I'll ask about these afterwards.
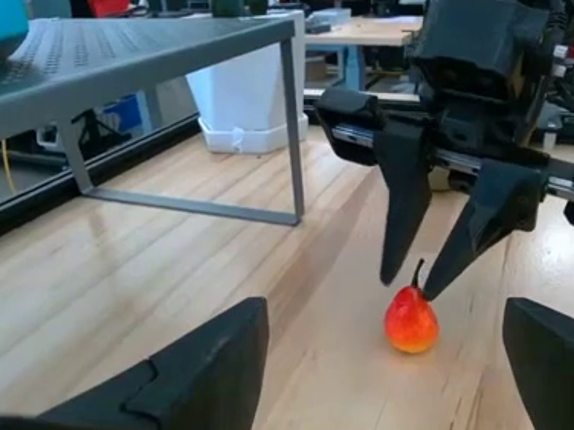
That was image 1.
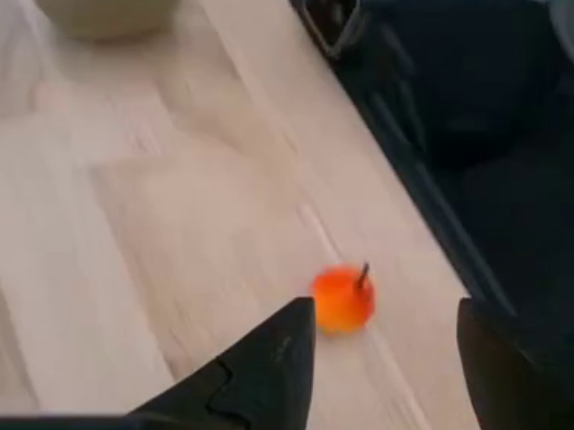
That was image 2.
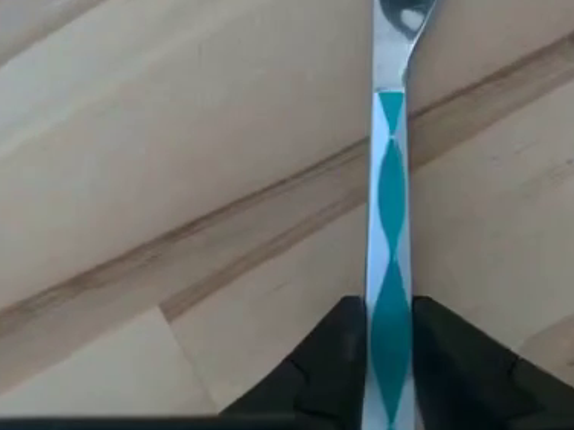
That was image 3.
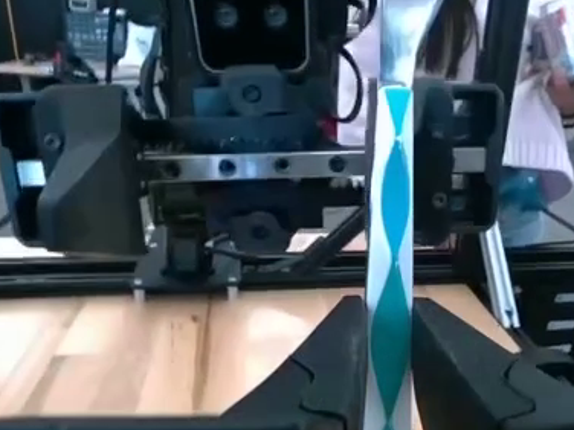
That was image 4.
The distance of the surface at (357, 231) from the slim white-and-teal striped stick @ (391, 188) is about 20 inches.
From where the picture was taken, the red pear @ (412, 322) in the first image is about 10 inches away.
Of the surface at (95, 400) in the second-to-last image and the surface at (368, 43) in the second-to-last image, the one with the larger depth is the surface at (95, 400) in the second-to-last image.
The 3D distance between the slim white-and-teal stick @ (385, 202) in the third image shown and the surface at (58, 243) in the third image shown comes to 3 inches.
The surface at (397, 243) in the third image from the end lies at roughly 10 inches from the camera.
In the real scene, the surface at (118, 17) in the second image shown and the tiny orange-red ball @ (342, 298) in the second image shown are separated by 7 inches, point to point.
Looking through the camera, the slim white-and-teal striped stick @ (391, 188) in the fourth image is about 4 inches away.
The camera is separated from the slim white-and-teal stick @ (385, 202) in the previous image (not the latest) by 4 inches.
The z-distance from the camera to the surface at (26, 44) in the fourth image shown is 167 inches.
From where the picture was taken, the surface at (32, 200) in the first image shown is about 18 inches away.
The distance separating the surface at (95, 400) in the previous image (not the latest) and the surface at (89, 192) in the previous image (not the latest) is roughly 2 inches.
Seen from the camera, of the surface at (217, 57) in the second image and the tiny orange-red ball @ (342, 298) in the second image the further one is the surface at (217, 57) in the second image.
